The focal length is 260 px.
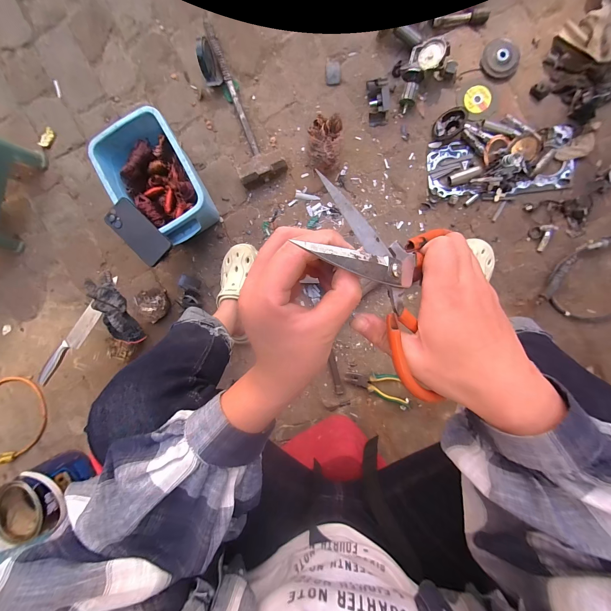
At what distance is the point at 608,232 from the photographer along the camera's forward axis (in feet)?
2.053

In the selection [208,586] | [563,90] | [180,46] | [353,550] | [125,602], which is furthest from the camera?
[180,46]

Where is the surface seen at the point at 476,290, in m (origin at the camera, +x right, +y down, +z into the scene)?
(0.128, -0.011, 0.198)

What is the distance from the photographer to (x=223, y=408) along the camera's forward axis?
216 millimetres

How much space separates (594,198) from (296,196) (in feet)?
2.311

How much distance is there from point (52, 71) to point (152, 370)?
981 millimetres

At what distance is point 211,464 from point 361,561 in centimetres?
26.4

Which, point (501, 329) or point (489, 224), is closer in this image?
point (501, 329)

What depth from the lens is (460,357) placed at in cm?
18.8

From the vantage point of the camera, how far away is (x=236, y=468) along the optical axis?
0.766 feet

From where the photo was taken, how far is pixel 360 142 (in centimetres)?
68.2

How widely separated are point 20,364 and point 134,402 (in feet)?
3.003

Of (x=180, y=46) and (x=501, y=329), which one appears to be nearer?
(x=501, y=329)

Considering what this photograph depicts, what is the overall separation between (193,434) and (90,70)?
102.6 cm

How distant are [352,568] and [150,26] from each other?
120.2 centimetres

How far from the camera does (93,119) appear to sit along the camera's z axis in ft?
2.402

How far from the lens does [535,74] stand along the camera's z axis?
61.9 cm

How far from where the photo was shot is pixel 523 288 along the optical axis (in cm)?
67.0

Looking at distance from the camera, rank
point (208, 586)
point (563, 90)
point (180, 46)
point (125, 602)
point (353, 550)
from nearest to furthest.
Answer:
point (125, 602) < point (208, 586) < point (353, 550) < point (563, 90) < point (180, 46)

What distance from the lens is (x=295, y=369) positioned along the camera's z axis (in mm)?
184

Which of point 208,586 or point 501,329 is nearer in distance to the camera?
point 501,329

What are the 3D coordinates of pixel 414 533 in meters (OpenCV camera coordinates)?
(0.156, 0.326, 0.377)

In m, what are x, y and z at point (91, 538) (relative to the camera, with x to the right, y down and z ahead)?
(-0.164, 0.178, 0.202)
